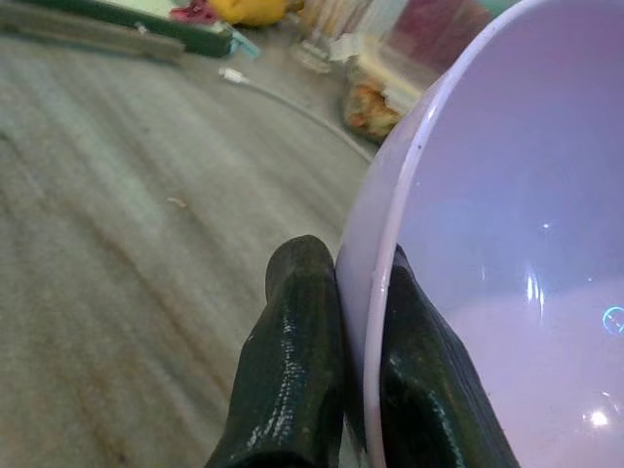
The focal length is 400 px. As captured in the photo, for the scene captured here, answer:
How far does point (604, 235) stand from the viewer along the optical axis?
5.54 inches

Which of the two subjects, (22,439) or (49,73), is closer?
(22,439)

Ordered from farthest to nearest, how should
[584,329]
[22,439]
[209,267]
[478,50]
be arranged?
[209,267]
[584,329]
[22,439]
[478,50]

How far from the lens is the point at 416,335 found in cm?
6.0

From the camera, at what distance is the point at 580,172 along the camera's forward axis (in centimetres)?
13.2

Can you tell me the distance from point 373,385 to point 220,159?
0.692 feet

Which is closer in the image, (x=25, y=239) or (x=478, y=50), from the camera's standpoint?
(x=478, y=50)

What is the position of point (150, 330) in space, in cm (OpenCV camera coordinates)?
(-6.2, 3.9, 15.1)

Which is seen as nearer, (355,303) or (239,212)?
(355,303)

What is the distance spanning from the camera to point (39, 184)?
174 millimetres

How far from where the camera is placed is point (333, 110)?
0.390m

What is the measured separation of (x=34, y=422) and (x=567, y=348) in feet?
0.583

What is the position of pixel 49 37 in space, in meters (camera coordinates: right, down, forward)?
(-0.167, -0.121, 0.252)

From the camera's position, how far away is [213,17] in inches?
14.77

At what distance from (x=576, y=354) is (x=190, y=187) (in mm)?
192

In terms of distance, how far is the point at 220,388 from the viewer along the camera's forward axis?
0.485ft

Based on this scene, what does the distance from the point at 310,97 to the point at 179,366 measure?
0.302 meters

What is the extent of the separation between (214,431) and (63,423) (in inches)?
1.79

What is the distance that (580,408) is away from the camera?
0.466 feet

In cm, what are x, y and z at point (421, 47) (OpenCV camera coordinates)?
(11.5, -18.8, 41.4)

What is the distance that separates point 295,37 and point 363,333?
499mm

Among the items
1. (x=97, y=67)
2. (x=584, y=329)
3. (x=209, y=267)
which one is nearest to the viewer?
(x=584, y=329)

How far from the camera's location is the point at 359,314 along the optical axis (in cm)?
6.7
